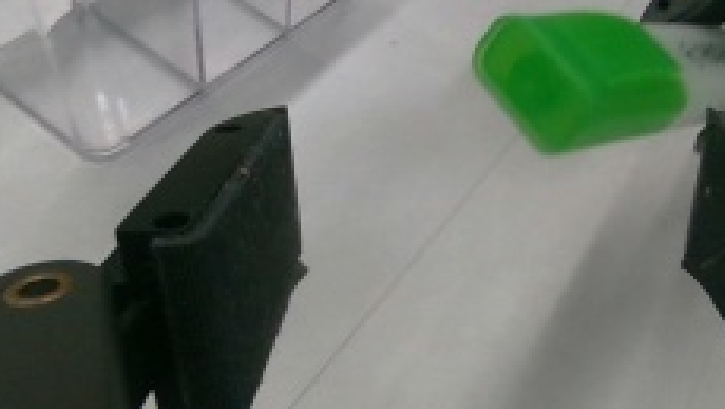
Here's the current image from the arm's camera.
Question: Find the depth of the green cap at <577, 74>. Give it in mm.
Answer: 114mm

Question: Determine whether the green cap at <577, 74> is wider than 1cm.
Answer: yep

